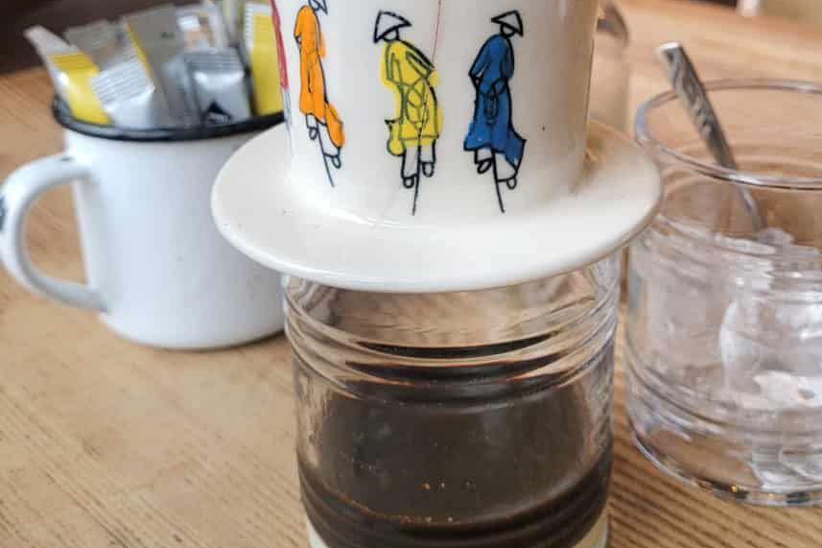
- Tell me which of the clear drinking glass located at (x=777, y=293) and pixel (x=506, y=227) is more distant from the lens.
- the clear drinking glass located at (x=777, y=293)
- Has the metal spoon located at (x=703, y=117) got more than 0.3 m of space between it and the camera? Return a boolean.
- true
